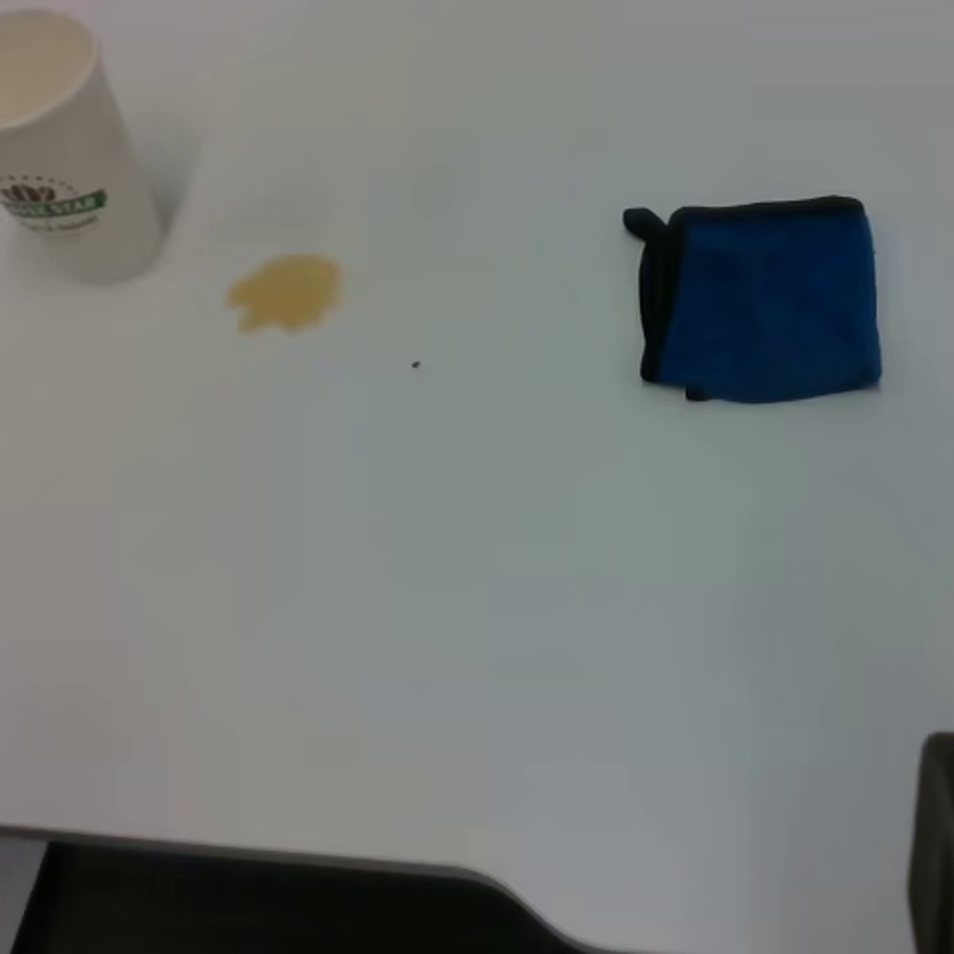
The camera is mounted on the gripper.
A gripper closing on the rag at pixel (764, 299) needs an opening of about 11.3 centimeters.
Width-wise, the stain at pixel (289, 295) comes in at 5.8 centimeters.
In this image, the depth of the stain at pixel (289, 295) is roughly 62.2 centimeters.
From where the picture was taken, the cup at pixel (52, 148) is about 54.4 centimeters away.
